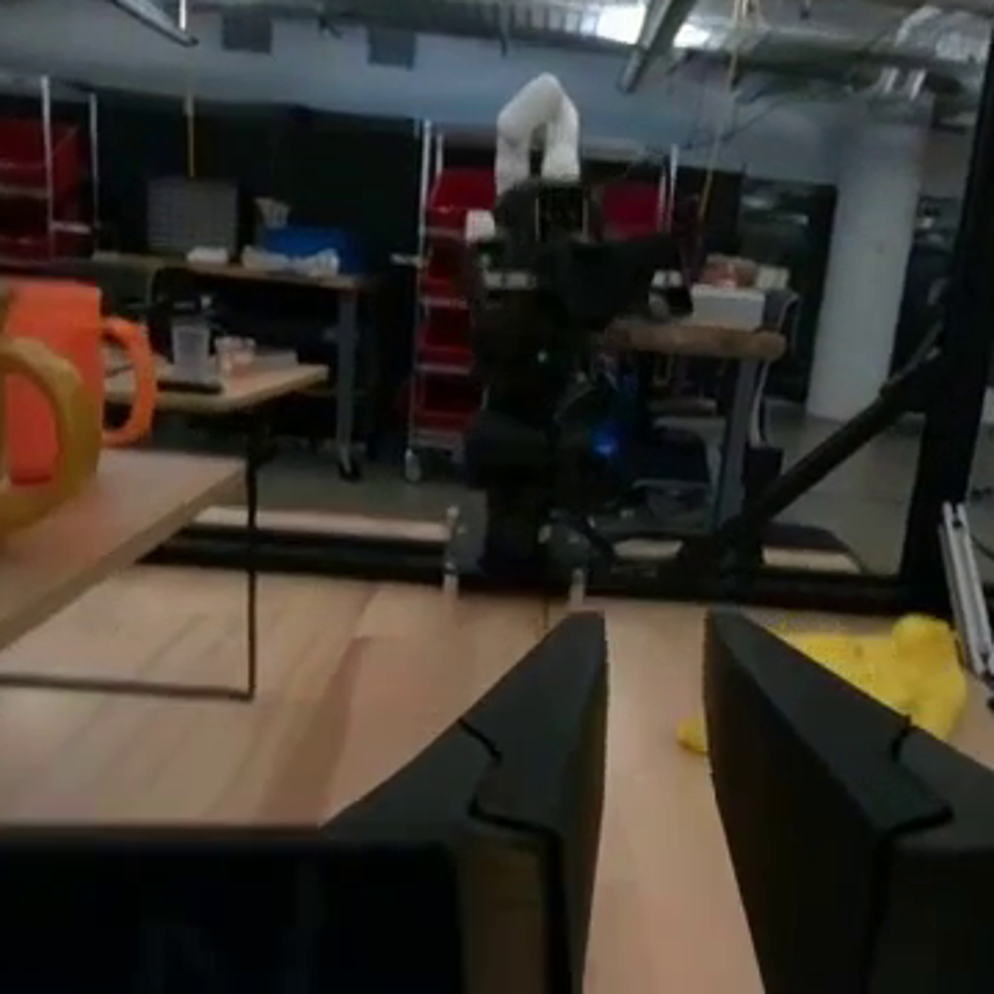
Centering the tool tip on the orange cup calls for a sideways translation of 267 millimeters left.
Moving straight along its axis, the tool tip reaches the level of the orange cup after 338 millimeters.
